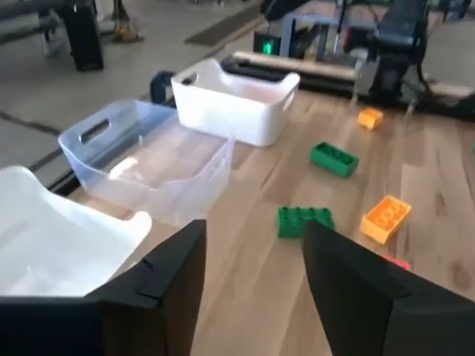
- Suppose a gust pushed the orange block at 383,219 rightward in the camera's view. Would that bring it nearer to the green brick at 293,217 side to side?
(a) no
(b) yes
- (a)
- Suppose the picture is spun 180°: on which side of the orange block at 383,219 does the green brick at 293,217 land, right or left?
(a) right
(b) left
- (a)
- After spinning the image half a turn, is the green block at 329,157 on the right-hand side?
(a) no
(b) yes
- (a)
